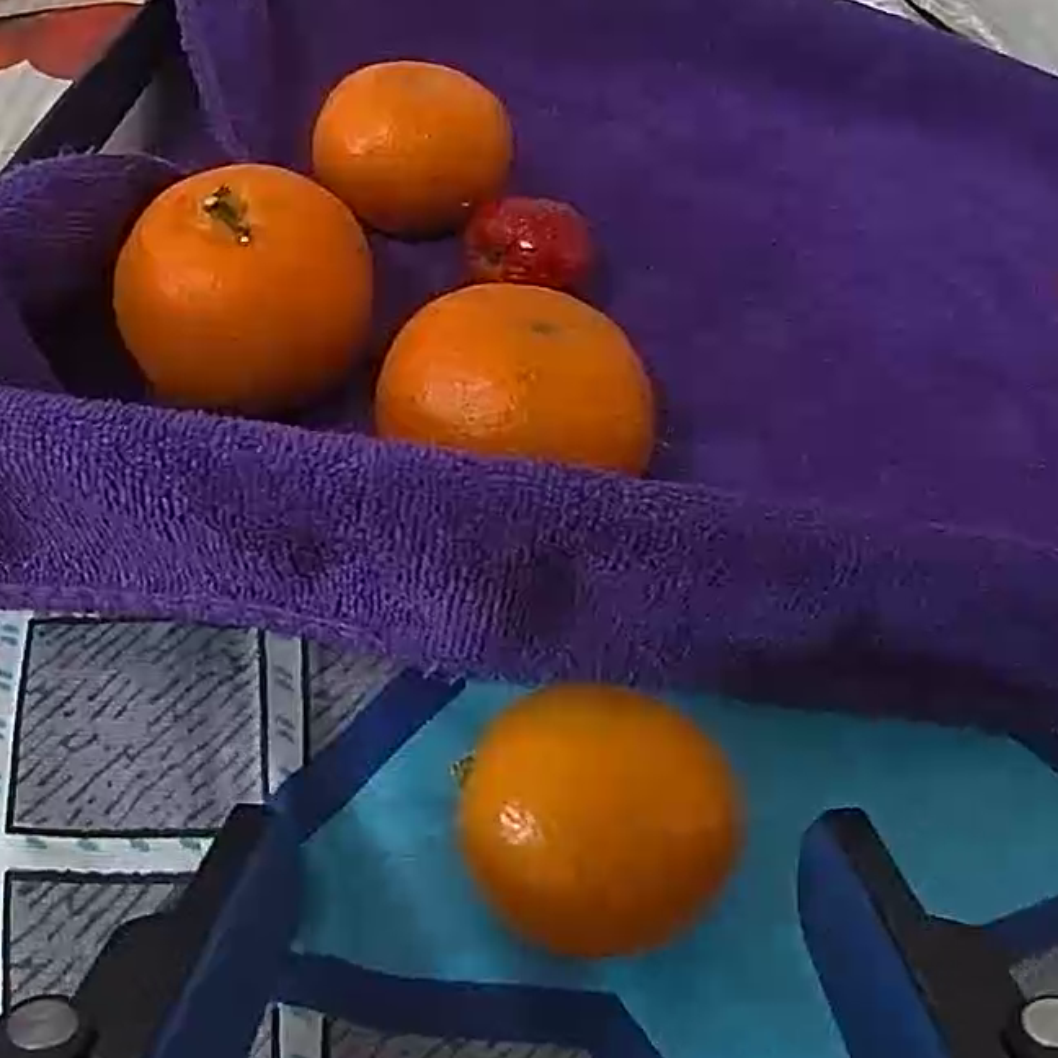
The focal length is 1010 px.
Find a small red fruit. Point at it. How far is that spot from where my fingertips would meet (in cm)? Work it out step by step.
Where the fingertips would meet: pixel (548, 829), depth ≈ 13.1 cm
Small red fruit: pixel (515, 242), depth ≈ 17.2 cm
Ahead = object depth − fingertip depth = 17.2 − 13.1 = 4.1 cm
Right of the fingertips ≈ -0.6 cm
Down from the fingertips ≈ -9.3 cm
Straight-line distance = √(ahead² + right² + down²) = √(4.1² + (-0.6)² + (-9.3)²) = 10.2 cm
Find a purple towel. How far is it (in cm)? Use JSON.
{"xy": [742, 175], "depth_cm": 23.5}
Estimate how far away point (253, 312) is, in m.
0.14
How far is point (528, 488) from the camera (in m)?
0.12
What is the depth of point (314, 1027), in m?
0.11
